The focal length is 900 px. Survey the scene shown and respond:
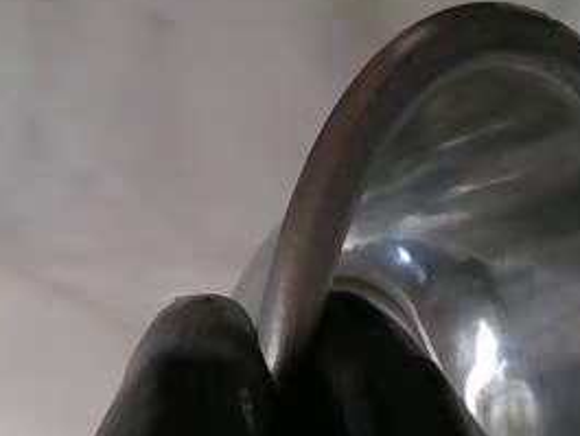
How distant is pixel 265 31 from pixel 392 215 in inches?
26.81

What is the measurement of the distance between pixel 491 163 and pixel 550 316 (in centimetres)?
3.7

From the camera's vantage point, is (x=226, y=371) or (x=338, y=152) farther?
(x=338, y=152)

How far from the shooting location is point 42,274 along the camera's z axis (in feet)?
2.242

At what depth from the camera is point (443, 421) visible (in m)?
0.070

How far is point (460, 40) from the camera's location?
0.115m

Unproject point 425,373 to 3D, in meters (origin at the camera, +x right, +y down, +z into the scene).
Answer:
(0.011, 0.013, 0.075)

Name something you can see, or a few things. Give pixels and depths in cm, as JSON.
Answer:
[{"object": "steel bowl", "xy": [543, 395], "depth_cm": 17.5}]

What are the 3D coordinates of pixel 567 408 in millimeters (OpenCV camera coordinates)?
(54, 37, 175)

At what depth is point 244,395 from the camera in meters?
0.070

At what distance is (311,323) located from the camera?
8.4 cm

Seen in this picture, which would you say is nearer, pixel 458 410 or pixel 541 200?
pixel 458 410

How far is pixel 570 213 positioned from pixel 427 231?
29mm

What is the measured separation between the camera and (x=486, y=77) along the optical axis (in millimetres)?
131

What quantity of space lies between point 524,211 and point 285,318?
0.092m

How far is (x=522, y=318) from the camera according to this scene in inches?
6.80

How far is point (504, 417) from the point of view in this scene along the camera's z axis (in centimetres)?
17.2
